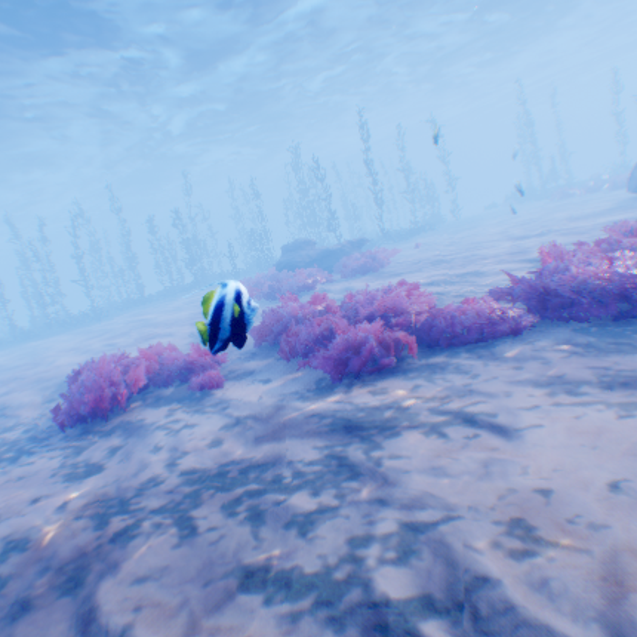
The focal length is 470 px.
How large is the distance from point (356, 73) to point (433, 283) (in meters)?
30.6

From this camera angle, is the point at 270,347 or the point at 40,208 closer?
the point at 270,347

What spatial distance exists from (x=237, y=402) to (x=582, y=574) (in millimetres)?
4059

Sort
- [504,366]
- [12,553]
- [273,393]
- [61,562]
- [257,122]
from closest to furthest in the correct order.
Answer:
[61,562], [12,553], [504,366], [273,393], [257,122]

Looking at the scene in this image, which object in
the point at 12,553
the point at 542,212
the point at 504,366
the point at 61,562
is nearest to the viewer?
the point at 61,562

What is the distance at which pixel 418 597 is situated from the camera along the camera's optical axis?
2.32 m

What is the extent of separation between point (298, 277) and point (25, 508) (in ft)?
36.1

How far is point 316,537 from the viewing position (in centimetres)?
289

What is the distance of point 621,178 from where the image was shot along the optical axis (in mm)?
25385

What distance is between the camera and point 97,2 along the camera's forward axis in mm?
17382

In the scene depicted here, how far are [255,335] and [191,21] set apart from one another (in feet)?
64.3

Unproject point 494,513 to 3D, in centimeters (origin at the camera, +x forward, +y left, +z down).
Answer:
(274, -94, 105)

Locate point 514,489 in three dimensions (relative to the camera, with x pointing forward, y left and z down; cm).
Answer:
(291, -112, 98)

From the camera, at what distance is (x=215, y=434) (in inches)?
190

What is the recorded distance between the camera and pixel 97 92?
25602mm

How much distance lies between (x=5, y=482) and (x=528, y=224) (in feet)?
61.8

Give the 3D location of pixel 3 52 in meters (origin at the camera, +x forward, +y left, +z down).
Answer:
(18.89, 13.71, -11.56)

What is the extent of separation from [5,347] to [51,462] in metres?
24.1

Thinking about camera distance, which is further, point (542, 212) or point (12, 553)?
point (542, 212)

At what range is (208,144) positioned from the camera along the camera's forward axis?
44420 millimetres

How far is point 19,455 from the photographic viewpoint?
18.6 ft

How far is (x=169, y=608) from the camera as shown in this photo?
262cm

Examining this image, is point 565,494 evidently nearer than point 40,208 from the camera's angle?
Yes
